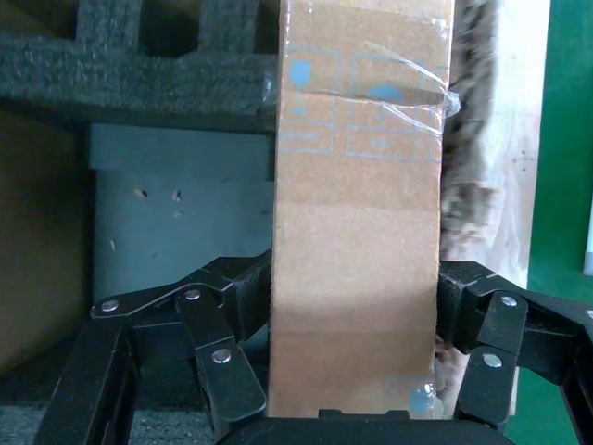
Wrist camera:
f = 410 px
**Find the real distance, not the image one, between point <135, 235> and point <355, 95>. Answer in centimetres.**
~36.1 centimeters.

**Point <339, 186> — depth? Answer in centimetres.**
~12.1 centimeters.

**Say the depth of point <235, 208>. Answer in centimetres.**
~42.1 centimeters.

